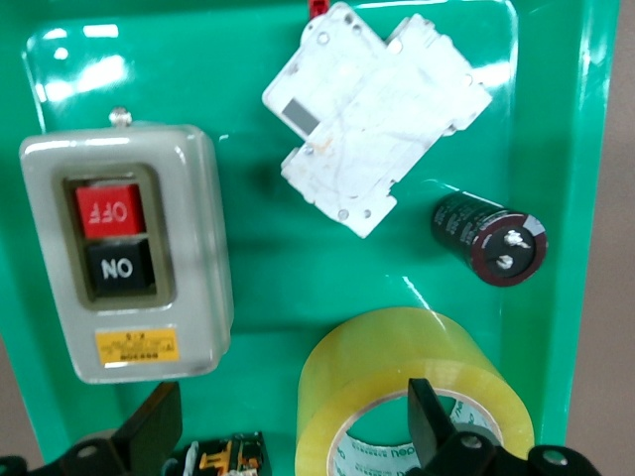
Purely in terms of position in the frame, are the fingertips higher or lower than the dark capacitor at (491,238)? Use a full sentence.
The fingertips are lower in the frame.
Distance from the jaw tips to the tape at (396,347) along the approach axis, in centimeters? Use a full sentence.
Counting only the direction the gripper points, the tape at (396,347) is ahead of the jaw tips by 1.1 centimeters.
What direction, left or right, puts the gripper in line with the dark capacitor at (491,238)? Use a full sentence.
Relative to my fingers, the dark capacitor at (491,238) is on my right.
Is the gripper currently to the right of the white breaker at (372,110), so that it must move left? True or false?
false
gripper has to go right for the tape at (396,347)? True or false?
true
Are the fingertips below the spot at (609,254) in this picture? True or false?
True.
